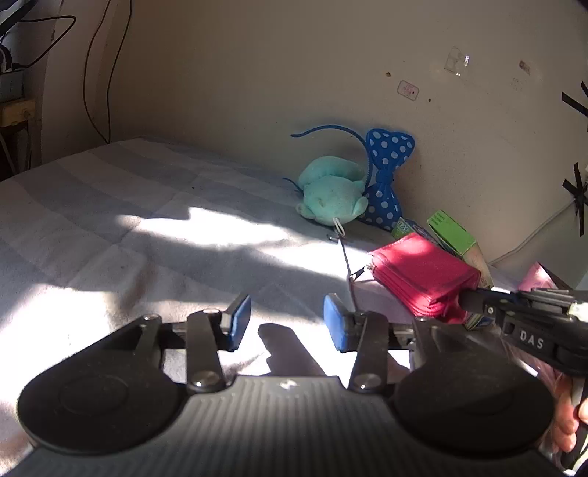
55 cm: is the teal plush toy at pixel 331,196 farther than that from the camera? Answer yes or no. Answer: No
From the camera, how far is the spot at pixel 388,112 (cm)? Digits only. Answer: 38.0
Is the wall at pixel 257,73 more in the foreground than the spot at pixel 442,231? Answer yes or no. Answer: No
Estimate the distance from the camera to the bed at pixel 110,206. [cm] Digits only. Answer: 22.7
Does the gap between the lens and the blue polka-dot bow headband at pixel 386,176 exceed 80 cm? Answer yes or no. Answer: No
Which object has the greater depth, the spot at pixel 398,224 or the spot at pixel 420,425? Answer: spot at pixel 398,224
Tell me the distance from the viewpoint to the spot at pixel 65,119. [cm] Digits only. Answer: 35.8
